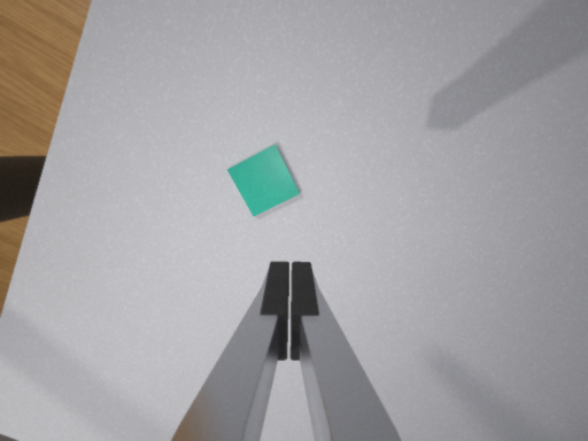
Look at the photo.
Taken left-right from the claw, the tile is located 1.0 in left.
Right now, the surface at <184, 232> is 5.9 in from the gripper tips.
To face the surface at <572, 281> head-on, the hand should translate 10.9 in right and 2.5 in down.
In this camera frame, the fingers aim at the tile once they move up.
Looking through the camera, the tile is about 8.4 in away.
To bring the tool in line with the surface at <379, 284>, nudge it right.
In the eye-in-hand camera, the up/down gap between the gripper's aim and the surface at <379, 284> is 2.6 in down.
